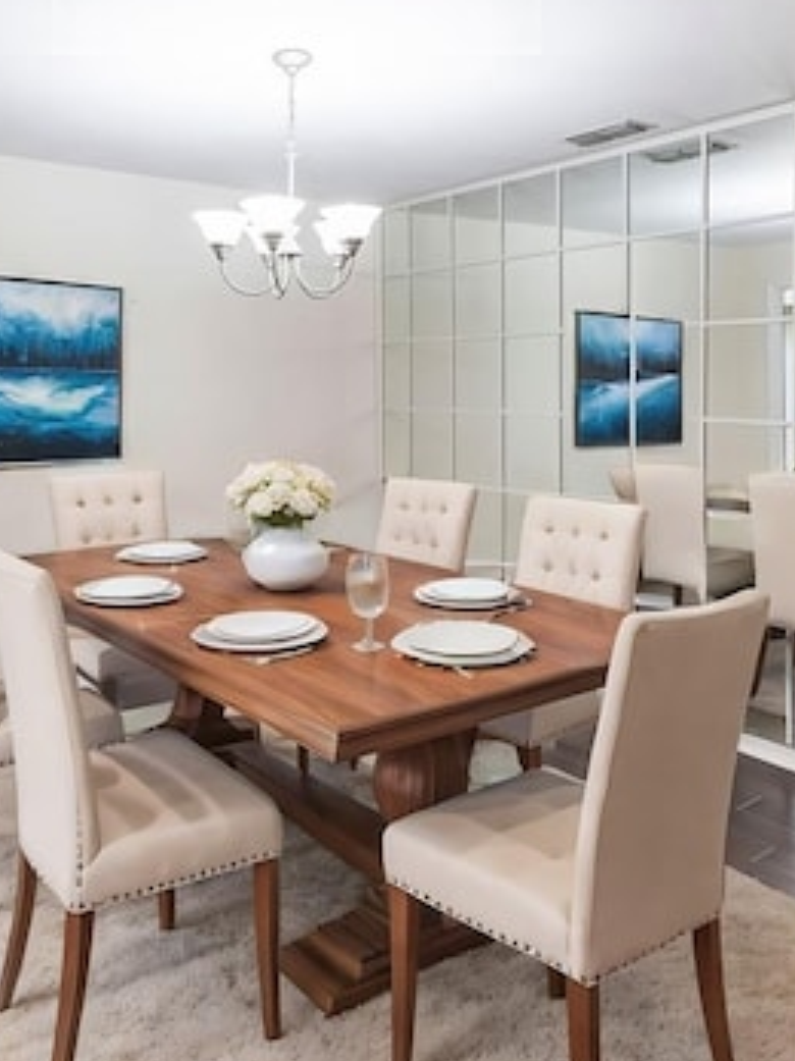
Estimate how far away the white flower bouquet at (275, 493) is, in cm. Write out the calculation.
Edge pixels: (227, 493), (336, 493)
Physical span ≈ 31.4 cm
Apparent span = 336 - 227 = 109 px
Focal length ≈ 970 px
Depth = focal length × physical span / apparent span = 970 × 31.4 / 109 = 279.4 cm
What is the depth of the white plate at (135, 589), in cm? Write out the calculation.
Edge pixels: (73, 591), (183, 591)
Physical span ≈ 30.8 cm
Apparent span = 183 - 73 = 110 px
Depth = focal length × physical span / apparent span = 970 × 30.8 / 110 = 271.6 cm
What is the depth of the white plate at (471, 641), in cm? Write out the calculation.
Edge pixels: (390, 644), (533, 644)
Physical span ≈ 30.3 cm
Apparent span = 533 - 390 = 143 px
Depth = focal length × physical span / apparent span = 970 × 30.3 / 143 = 205.5 cm
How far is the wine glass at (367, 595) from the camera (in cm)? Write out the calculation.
Edge pixels: (366, 551), (370, 653)
Physical span ≈ 22.6 cm
Apparent span = √((370 - 366)² + (653 - 551)²) = 102 px
Depth = focal length × physical span / apparent span = 970 × 22.6 / 102 = 214.9 cm
